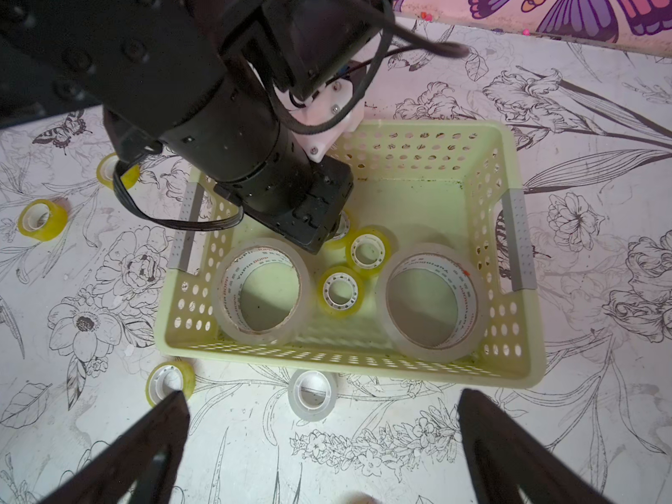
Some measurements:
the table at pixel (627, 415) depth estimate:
10.5 in
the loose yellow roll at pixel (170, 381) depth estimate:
11.6 in
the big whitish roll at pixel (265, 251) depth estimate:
11.4 in
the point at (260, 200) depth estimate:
7.7 in
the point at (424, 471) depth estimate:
10.3 in
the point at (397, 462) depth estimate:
10.4 in
